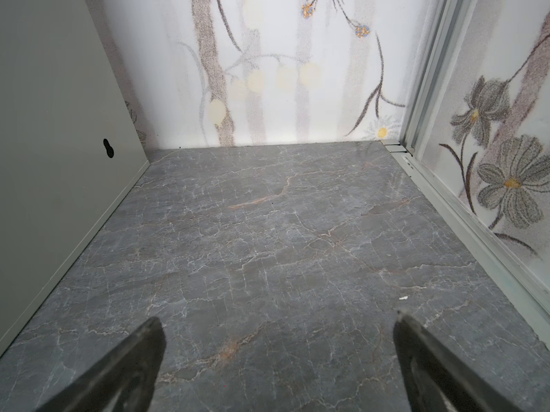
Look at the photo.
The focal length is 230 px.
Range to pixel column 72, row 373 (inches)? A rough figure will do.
7 inches
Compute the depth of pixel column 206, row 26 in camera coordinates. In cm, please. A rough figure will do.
39 centimeters
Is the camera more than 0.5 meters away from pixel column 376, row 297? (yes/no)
no
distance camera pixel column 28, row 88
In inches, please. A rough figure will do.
8 inches
